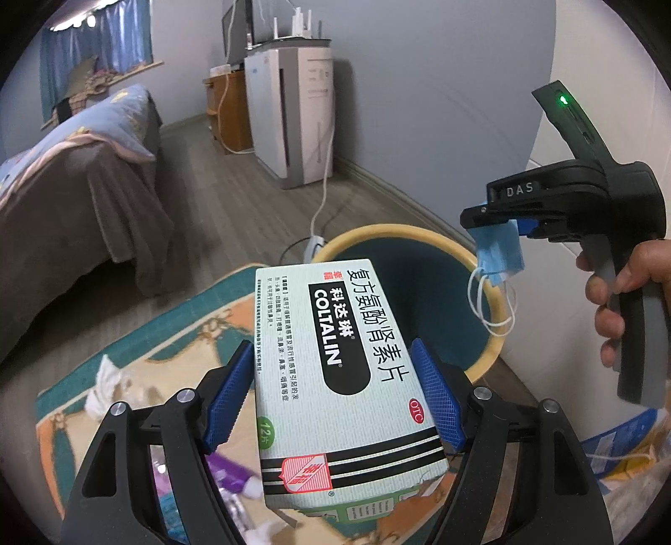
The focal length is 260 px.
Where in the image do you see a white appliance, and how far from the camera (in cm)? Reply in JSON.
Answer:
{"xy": [294, 113], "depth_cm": 77.6}

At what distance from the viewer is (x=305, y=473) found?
0.235 ft

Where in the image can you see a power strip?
(315, 243)

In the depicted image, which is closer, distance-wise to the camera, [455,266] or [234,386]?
[234,386]

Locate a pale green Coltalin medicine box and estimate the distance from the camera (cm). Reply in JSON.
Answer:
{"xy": [336, 377], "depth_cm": 10.2}

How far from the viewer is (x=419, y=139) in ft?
2.166

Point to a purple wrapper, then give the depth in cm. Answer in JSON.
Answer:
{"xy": [229, 474], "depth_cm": 16.5}

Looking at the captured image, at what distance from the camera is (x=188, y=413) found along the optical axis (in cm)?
6.2

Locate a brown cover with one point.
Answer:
(76, 201)

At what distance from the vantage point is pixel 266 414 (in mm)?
89

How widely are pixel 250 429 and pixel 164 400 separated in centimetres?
11.4

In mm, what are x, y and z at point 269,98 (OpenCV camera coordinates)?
(-231, -623, 723)

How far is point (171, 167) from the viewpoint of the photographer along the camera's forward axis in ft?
4.175

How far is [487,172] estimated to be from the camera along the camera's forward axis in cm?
52.8

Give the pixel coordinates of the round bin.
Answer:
[495, 289]

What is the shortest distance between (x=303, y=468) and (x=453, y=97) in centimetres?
74.0

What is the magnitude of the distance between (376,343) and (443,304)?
341mm

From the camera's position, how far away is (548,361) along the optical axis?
0.372 m

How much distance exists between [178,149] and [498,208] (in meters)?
2.128

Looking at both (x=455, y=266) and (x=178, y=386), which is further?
(x=455, y=266)

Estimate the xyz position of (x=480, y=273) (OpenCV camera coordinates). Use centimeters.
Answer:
(13.0, -0.3, 20.7)

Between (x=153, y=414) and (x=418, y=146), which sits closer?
(x=153, y=414)

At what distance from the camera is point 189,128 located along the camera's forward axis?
2002mm
